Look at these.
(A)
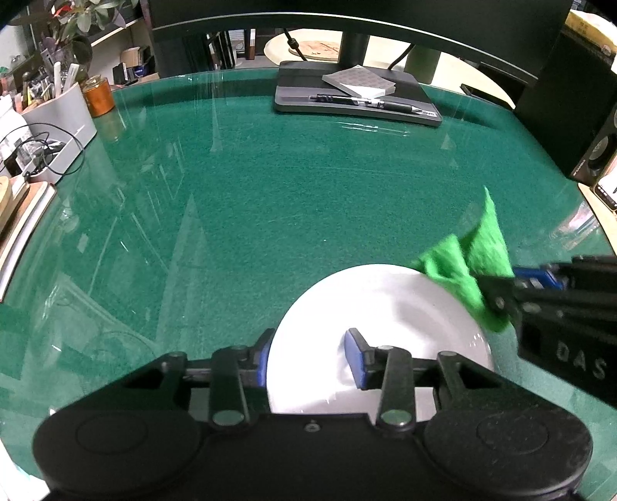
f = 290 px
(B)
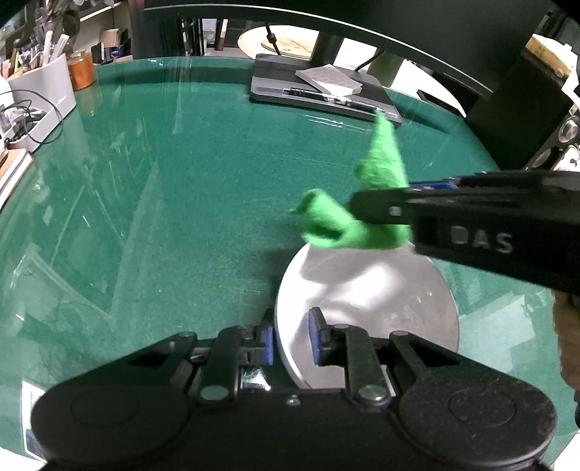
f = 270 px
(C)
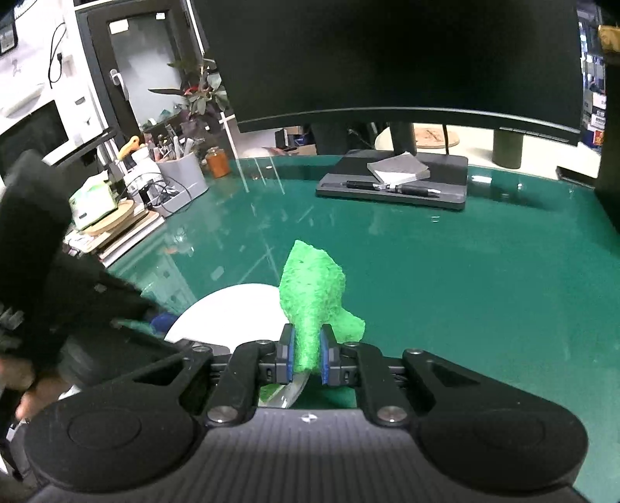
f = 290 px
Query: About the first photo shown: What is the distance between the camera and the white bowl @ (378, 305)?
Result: The white bowl @ (378, 305) sits about 153 mm away.
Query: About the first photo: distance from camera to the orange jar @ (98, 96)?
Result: Maybe 306 mm.
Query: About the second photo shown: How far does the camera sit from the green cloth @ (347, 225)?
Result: Its depth is about 145 mm.
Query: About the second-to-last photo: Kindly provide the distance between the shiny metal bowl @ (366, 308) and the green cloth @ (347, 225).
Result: ~57 mm
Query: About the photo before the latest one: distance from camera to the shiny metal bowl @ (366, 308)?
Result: It's roughly 165 mm from the lens.
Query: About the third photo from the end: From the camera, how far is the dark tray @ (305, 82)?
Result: The depth is 347 mm.
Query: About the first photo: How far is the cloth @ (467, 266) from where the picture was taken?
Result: About 140 mm.
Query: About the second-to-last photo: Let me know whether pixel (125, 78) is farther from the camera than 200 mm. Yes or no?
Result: yes
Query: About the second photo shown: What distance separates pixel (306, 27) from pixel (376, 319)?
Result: They're about 345 mm apart.
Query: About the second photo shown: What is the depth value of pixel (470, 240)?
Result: Its depth is about 73 mm.
